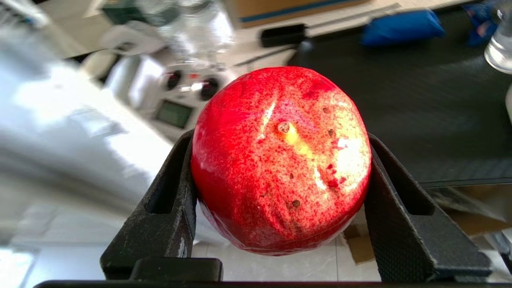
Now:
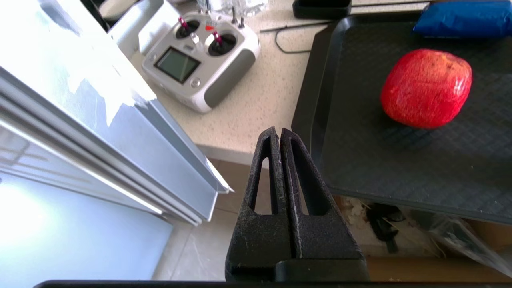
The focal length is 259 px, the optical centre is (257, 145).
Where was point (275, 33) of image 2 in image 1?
[247, 65]
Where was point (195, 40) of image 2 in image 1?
[184, 89]
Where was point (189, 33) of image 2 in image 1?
[176, 83]
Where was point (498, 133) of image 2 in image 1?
[442, 115]
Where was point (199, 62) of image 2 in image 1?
[192, 108]
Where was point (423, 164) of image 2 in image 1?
[394, 153]
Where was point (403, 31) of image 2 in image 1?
[354, 44]
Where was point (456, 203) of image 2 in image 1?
[424, 178]
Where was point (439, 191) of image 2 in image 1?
[410, 171]
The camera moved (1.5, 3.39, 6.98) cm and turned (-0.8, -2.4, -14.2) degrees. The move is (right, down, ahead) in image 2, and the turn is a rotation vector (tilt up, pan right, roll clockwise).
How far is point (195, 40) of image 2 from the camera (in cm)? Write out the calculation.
In image 1: (184, 89)
Lens distortion: small
With the camera's turn undone = (184, 89) rotated by (0.8, 2.4, 14.2) degrees = (211, 71)
Disparity in y = 71 - 40 = 31 px
Pixels from centre = 71 - 145 = -74 px
Depth = (focal length × move down - pixels from centre × move ahead) / disparity = (259 × 3.39 - (-74) × 6.98) / 31 = (878.01 - (-516.52)) / 31 = 1394.53 / 31 = 45.0 cm
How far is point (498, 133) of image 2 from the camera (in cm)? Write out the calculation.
In image 1: (442, 115)
Lens distortion: small
With the camera's turn undone = (442, 115) rotated by (0.8, 2.4, 14.2) degrees = (461, 160)
Disparity in x = 461 - 498 = -37 px
Pixels from centre = 461 - 257 = 204 px
Depth = (focal length × move right - pixels from centre × move ahead) / disparity = (259 × 1.5 - 204 × 6.98) / (-37) = (388.5 - 1423.92) / (-37) = -1035.42 / (-37) = 28.0 cm
